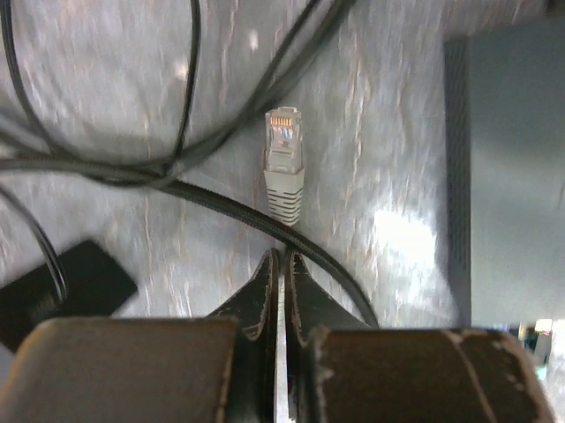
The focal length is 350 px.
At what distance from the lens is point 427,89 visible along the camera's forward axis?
4.62 inches

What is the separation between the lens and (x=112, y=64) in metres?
0.127

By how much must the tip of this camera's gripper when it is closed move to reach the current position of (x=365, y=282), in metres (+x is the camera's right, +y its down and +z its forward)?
(0.036, 0.012, 0.001)

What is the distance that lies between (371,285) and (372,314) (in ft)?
0.043

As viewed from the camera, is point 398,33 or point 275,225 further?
point 275,225

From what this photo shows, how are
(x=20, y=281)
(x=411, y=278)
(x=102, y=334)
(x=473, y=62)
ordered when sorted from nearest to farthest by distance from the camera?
(x=102, y=334) < (x=473, y=62) < (x=20, y=281) < (x=411, y=278)

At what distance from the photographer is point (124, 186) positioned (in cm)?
14.4

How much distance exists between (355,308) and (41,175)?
0.492 ft

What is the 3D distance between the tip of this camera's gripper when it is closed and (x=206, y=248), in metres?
0.035

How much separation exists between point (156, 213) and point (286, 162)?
66 mm

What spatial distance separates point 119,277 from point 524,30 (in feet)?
0.564

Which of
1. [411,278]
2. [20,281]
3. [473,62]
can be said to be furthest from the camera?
[411,278]

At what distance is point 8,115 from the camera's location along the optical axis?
0.139 meters

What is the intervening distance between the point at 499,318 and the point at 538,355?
0.031 m

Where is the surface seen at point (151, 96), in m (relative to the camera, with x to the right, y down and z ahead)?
(-0.051, -0.044, 0.130)

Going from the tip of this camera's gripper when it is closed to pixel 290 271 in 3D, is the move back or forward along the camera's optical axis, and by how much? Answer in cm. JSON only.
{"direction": "back", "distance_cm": 3.6}

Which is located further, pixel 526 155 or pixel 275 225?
pixel 275 225

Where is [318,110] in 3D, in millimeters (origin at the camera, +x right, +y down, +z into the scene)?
(11, -37, 124)

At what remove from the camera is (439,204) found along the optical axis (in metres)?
0.132

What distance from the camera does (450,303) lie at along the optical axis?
5.87 inches

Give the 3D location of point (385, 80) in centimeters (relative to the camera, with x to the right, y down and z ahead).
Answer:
(3.3, -4.5, 11.8)

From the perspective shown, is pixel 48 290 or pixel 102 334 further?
pixel 48 290

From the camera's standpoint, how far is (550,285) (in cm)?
11.3

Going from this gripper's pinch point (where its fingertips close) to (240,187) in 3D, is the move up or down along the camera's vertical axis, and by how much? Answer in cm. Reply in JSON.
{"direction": "up", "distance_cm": 2.9}

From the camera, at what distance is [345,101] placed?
12.2cm

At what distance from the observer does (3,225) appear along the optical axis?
16.2 cm

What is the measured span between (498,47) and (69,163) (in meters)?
0.150
